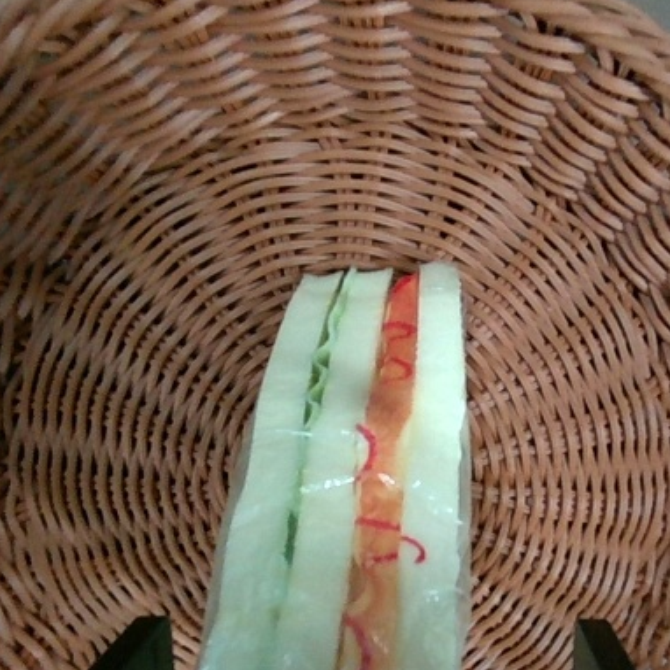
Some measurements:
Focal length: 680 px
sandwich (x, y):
[346, 560]
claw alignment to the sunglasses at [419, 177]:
Not found.
